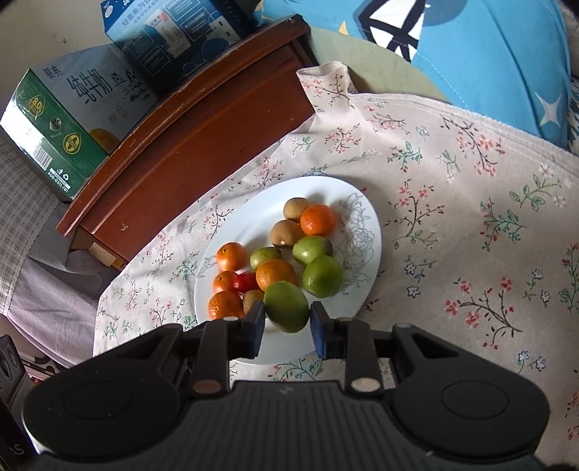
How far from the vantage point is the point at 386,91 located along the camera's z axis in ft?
0.719

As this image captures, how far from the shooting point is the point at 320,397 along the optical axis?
0.053 meters

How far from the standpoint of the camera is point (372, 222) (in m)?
0.218

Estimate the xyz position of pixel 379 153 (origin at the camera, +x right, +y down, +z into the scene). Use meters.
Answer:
(0.103, -0.099, 0.273)

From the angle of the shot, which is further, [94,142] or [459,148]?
[94,142]

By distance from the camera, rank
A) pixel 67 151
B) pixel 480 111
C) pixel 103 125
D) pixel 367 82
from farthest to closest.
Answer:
1. pixel 103 125
2. pixel 67 151
3. pixel 367 82
4. pixel 480 111

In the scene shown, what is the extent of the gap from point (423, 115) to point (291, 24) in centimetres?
21.7

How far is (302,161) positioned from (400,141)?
0.425ft

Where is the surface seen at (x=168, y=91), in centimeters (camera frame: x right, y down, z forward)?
(-25.9, -33.7, 48.6)

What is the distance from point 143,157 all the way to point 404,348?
37.8 centimetres

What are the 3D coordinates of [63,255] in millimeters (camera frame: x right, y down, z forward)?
(-530, 29, 478)

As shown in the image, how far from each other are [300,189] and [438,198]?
0.485 feet

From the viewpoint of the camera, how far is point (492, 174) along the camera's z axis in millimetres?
139

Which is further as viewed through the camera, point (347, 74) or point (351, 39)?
point (347, 74)

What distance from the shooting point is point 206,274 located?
0.968 ft

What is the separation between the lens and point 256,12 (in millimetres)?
369

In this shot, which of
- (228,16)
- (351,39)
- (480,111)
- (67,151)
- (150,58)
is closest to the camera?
(480,111)

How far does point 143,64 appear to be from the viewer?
0.429 metres

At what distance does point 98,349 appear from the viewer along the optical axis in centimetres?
35.8

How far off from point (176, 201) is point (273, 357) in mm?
296

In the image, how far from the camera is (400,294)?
0.180 meters

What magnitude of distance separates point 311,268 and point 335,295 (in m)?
0.029

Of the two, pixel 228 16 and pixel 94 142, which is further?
pixel 228 16
